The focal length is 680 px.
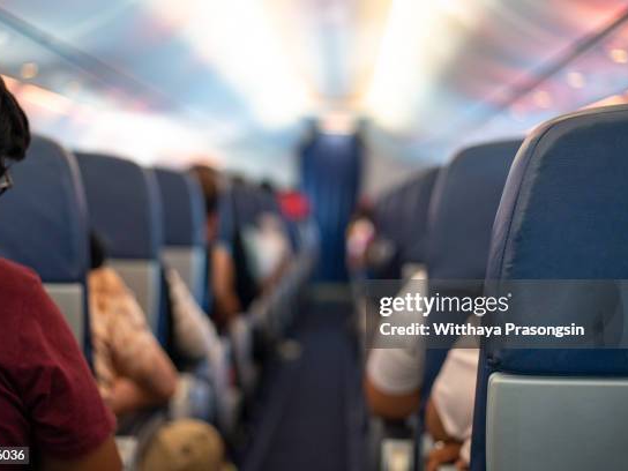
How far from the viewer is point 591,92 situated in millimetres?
3403

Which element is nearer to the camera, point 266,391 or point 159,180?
point 159,180

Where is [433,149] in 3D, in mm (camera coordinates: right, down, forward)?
(1545, -1113, 8786)

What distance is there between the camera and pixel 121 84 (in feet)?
15.1

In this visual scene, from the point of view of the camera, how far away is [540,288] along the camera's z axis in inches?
44.5

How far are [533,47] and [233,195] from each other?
7.06 ft

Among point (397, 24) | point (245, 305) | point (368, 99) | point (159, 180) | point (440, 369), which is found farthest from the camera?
point (368, 99)

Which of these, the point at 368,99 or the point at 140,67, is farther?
the point at 368,99

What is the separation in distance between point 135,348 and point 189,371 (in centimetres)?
91

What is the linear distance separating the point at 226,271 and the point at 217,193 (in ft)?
1.89

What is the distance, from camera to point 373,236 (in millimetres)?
6683

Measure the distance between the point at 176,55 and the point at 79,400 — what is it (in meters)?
4.16

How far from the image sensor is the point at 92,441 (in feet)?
3.66

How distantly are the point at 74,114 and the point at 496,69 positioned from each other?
9.21 feet

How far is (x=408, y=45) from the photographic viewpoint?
5.53m

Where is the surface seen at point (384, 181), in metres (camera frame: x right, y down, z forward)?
(1.25, -0.94, 11.91)

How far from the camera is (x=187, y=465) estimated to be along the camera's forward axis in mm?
2130

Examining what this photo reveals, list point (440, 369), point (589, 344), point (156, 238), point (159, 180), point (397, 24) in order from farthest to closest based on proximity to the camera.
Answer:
point (397, 24) > point (159, 180) > point (156, 238) > point (440, 369) > point (589, 344)

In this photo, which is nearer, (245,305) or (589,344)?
(589,344)

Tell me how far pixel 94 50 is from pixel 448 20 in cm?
214

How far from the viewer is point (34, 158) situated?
5.17 feet

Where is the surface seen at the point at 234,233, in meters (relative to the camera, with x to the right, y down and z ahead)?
(-0.51, -0.01, 4.34)

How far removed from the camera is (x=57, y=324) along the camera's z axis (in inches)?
43.2
